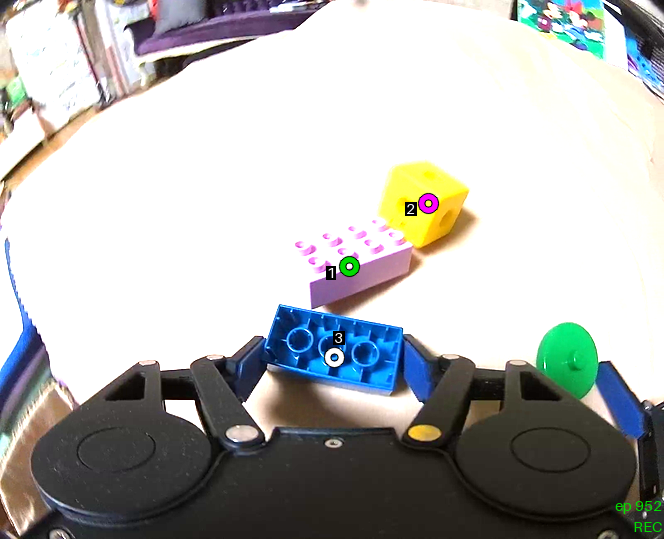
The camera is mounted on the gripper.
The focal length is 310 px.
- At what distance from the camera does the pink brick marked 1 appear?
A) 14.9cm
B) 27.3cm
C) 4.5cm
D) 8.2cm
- A) 14.9cm
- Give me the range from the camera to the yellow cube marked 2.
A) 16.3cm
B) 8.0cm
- A) 16.3cm
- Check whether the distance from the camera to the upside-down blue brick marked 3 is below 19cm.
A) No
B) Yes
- B) Yes
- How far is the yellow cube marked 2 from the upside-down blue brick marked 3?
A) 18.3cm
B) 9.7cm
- B) 9.7cm
